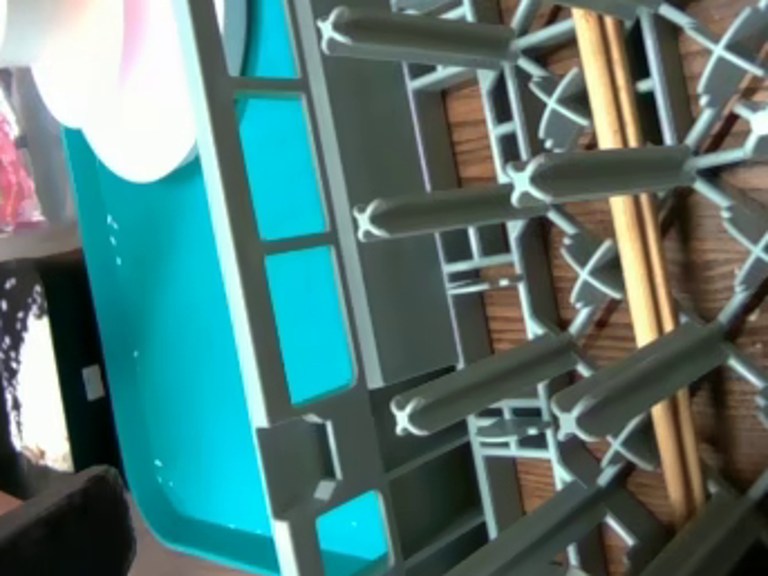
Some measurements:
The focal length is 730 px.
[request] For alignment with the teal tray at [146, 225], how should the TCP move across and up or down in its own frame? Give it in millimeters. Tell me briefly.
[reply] Go 210 mm to the left and 108 mm down.
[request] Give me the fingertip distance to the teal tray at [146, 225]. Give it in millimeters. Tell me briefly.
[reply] About 420 mm straight-line.
